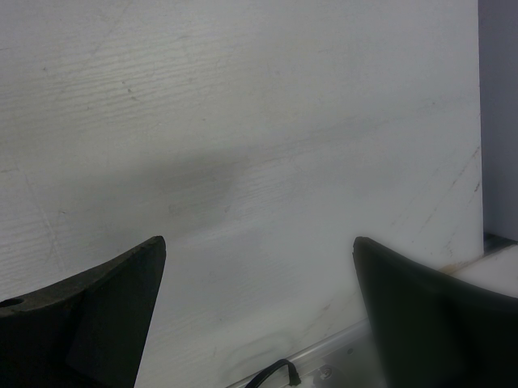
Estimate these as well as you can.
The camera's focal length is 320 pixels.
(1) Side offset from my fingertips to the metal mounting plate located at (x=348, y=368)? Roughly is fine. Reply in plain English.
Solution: The off-center distance of the metal mounting plate located at (x=348, y=368) from the gripper centerline is 64 millimetres to the right.
